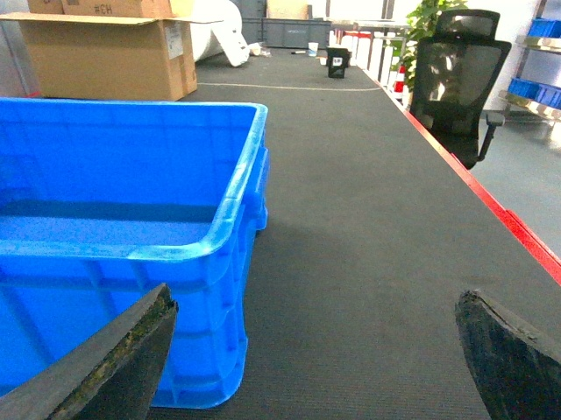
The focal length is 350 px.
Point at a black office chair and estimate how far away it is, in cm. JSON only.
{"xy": [455, 78], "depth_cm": 203.9}
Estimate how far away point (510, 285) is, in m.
0.431
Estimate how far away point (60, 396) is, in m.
0.061
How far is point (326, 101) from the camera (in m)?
1.221
